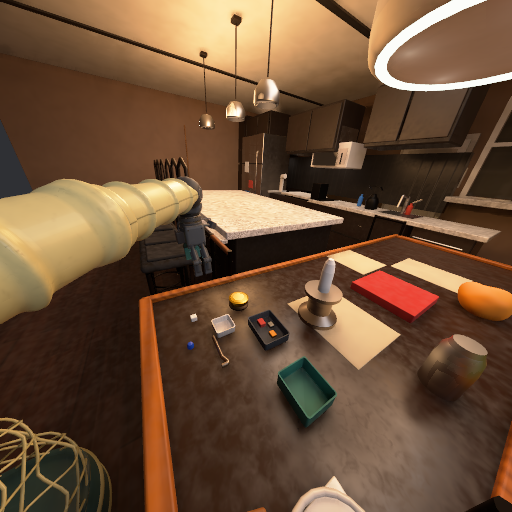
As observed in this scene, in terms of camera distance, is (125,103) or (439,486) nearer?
(439,486)

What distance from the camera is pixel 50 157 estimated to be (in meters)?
3.841

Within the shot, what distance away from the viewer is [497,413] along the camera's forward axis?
2.013ft

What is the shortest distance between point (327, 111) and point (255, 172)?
6.819 feet

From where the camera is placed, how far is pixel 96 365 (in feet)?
4.596

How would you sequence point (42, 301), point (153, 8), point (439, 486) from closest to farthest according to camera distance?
point (42, 301), point (439, 486), point (153, 8)

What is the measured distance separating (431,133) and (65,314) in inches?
180.18

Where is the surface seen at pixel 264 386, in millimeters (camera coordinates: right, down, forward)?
(31, 470, 649)

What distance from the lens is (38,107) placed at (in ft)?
11.532

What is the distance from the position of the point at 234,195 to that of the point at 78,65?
12.325ft

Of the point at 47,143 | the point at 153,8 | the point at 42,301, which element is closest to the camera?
the point at 42,301

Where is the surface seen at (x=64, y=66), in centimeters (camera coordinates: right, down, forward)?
(-365.2, -361.4, 343.4)

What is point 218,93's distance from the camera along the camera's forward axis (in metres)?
4.251

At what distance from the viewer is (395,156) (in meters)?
3.469

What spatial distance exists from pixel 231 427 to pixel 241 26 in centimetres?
371.1

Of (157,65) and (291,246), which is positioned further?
(157,65)

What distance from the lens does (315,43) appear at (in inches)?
94.88

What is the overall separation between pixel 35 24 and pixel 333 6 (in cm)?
378.0

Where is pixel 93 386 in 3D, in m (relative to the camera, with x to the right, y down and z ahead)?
(-1.146, 0.921, 1.270)

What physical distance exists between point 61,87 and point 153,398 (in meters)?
5.969

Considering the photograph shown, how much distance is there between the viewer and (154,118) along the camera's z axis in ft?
14.552

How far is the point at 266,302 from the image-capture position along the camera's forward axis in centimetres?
106.1

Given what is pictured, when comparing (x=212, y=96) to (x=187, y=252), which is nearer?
(x=187, y=252)
